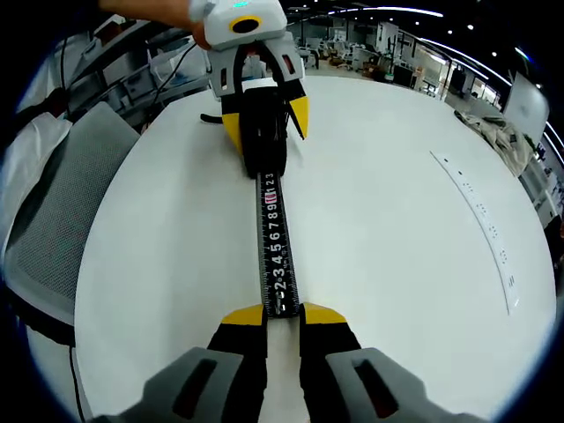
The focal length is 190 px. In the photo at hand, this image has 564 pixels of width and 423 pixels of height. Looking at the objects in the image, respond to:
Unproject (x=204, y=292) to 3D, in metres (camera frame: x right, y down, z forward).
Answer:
(-0.065, 0.060, 0.131)

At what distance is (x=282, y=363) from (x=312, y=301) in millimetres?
52

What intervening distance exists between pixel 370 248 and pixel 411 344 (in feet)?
0.308

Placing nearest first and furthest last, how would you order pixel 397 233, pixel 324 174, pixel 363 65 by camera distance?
pixel 397 233 < pixel 324 174 < pixel 363 65

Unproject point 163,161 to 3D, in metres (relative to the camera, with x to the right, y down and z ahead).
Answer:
(-0.189, -0.087, 0.235)

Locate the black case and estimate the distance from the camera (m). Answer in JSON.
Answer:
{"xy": [263, 133], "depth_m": 0.157}

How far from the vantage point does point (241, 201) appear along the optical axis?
18.1 centimetres

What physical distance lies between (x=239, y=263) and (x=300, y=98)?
17.3 centimetres

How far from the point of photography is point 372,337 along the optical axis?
10.7 cm

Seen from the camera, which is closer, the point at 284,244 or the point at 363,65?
the point at 284,244

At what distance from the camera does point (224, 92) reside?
158 mm

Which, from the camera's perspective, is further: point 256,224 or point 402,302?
point 256,224

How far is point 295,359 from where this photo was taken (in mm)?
102

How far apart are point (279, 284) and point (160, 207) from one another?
164 millimetres

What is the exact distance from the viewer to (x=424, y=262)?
5.32 inches

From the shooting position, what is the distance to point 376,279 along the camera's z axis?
132 mm

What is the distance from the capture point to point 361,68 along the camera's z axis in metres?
3.255

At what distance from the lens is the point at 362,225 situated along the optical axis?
160 millimetres
